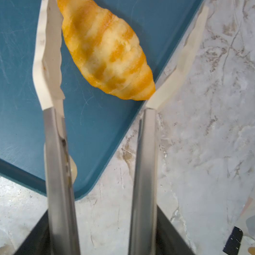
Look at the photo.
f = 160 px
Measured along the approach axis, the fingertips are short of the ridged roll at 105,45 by 4.1 inches.
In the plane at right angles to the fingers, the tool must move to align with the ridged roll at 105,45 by 0.1 inches right and 2.9 inches up.
